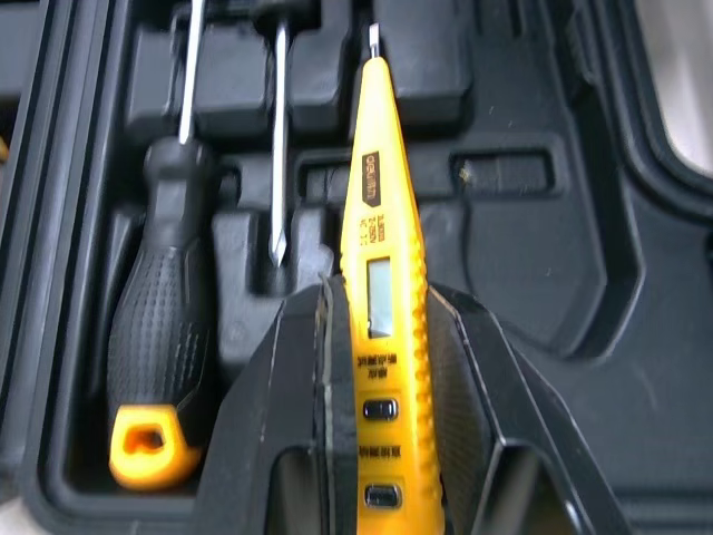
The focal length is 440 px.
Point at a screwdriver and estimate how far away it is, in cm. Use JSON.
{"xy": [160, 333], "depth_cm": 11.6}
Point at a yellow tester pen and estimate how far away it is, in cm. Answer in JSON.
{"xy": [383, 246], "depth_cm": 9.9}
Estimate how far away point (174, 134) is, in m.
0.140
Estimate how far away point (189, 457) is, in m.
0.106
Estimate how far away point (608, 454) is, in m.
0.102
